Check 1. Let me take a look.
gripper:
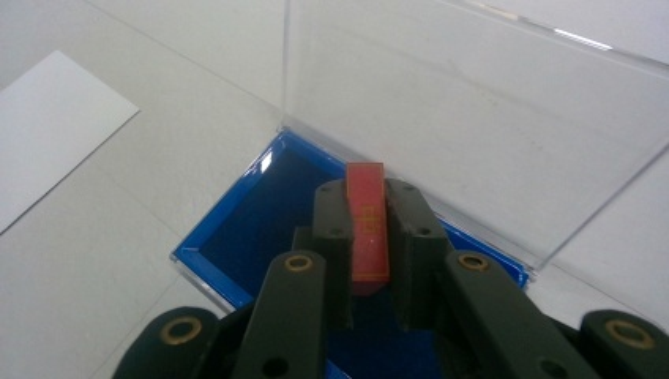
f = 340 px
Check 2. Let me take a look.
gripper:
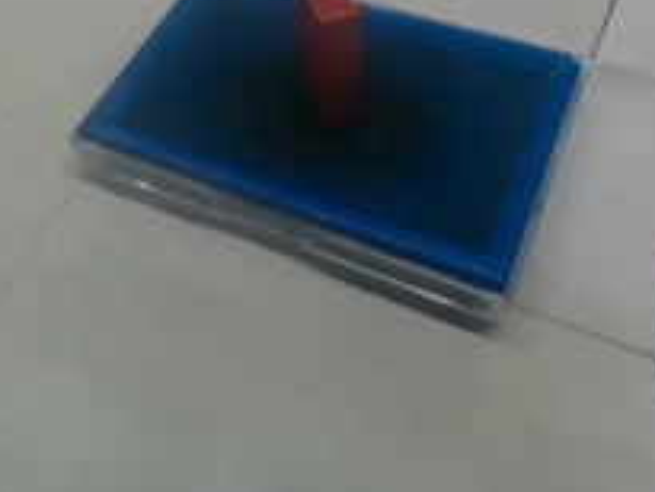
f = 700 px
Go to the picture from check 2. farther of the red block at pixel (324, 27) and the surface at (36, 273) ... The surface at (36, 273).
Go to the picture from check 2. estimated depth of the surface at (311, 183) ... 0.196 m.
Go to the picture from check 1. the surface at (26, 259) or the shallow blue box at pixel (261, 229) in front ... The shallow blue box at pixel (261, 229).
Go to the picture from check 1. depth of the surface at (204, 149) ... 0.202 m.
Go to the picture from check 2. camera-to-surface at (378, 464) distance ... 0.175 m.
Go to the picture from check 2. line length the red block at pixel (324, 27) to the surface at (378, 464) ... 0.108 m.
